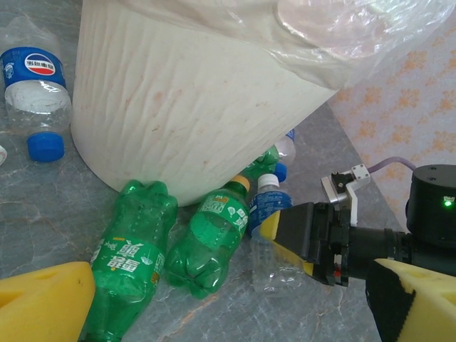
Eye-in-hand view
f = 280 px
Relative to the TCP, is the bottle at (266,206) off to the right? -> yes
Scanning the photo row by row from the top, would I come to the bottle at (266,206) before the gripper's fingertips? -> yes
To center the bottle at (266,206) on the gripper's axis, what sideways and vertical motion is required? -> 4.8 centimeters to the right / 11.9 centimeters down
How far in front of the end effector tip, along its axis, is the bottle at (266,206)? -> 22.7 centimeters
